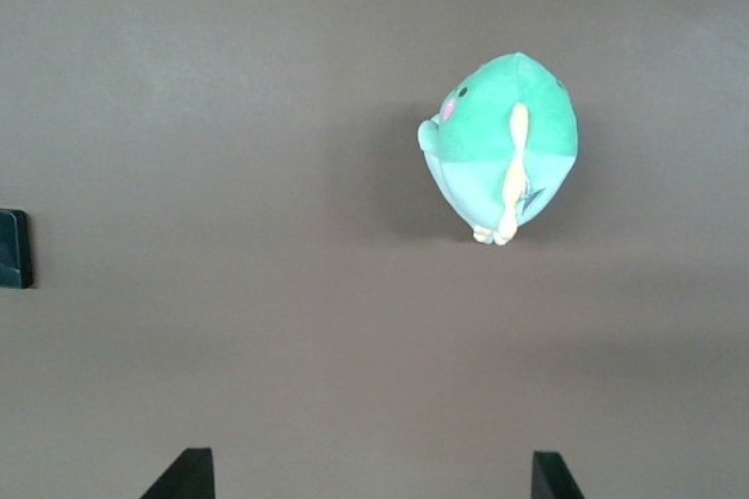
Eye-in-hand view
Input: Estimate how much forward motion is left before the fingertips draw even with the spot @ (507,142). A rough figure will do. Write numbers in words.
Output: twenty-two centimetres
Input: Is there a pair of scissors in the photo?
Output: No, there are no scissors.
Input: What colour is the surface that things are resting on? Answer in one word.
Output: Grey
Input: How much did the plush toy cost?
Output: I can't tell the toy's price from the photo.
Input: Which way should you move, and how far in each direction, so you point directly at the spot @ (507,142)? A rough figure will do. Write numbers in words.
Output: eight centimetres to the right and twelve centimetres up
